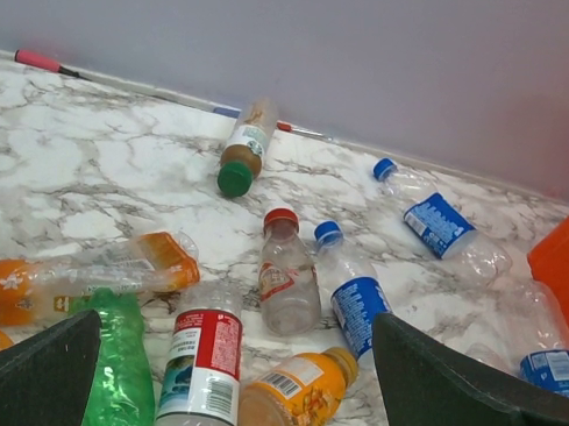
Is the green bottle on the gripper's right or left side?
Left
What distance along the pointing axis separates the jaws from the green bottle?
43 mm
